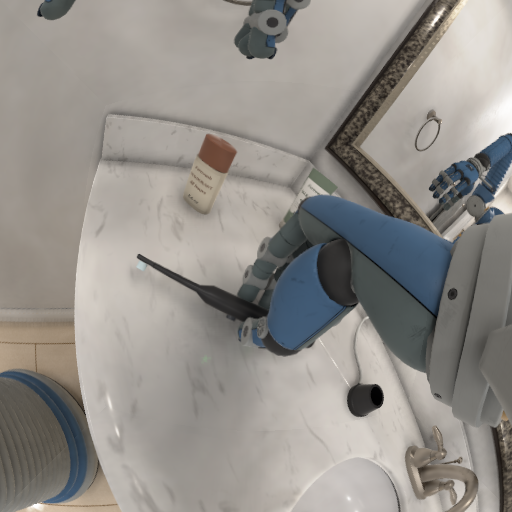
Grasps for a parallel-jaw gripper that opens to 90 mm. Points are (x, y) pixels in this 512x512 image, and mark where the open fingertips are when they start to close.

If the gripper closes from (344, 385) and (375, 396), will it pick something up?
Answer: Yes

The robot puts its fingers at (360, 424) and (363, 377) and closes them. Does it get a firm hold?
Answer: Yes

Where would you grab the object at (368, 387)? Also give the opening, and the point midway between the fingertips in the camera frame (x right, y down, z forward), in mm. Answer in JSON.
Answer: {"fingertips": [[352, 423], [368, 381]], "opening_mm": 90, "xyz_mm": [172, 237, 281]}

